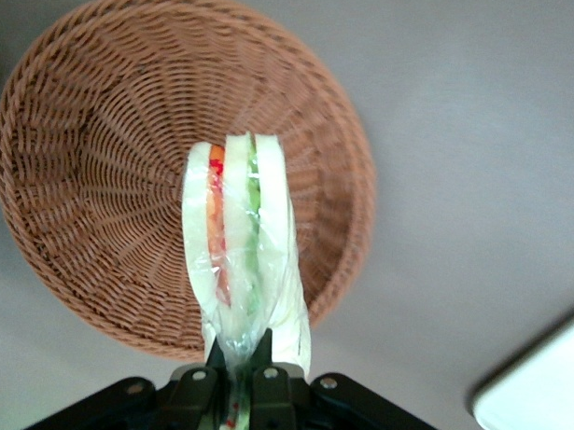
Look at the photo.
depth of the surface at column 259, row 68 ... 270 mm
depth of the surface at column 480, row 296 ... 342 mm
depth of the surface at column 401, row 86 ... 288 mm
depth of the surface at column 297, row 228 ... 319 mm
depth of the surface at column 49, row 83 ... 265 mm
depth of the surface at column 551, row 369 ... 356 mm
